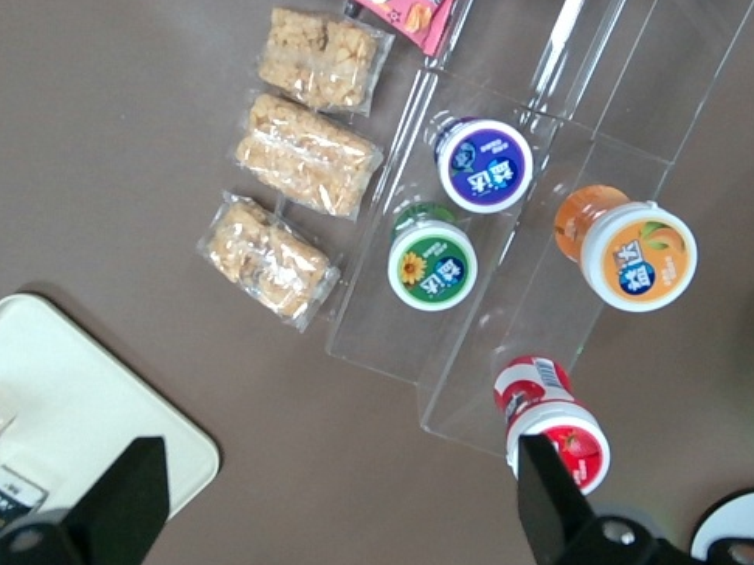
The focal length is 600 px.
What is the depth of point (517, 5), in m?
0.484
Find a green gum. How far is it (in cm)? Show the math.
Location: (432, 267)
Opposite edges: (390, 256), (475, 256)
Apparent size = 475 − 390 = 85 px
Real size ≈ 5.2 cm
Depth = focal length × real size ÷ apparent size = 600 × 5.2 ÷ 85 = 36.7 cm
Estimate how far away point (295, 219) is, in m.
0.532
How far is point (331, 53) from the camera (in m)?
0.452
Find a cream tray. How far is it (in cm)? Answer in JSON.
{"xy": [53, 405], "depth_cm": 59.1}
